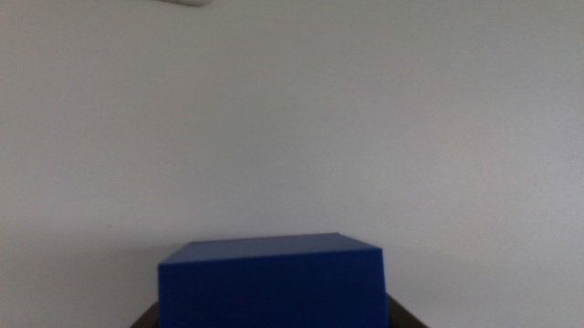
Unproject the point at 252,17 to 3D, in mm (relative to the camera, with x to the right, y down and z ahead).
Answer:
(-15, -51, 141)

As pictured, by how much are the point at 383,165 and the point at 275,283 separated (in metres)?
0.067

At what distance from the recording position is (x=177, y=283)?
0.088 m

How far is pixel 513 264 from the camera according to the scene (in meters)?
0.142

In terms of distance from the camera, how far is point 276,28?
0.141 metres

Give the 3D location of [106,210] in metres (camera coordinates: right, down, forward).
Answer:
(-0.063, 0.015, 0.138)

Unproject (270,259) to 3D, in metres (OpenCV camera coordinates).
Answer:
(-0.006, 0.020, 0.090)

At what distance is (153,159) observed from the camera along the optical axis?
13.9 cm

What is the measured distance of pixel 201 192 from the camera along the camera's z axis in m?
0.139

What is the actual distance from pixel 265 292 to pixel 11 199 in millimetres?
102

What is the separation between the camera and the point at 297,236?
5.30 inches

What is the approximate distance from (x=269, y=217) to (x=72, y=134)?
7.1 centimetres

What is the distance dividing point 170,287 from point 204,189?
0.178 ft

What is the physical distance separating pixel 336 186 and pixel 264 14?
0.064m

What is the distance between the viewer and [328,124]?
0.459 feet

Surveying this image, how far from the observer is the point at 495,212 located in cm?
14.1

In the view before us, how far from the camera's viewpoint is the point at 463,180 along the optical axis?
0.462 feet

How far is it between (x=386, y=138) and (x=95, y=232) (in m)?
0.102
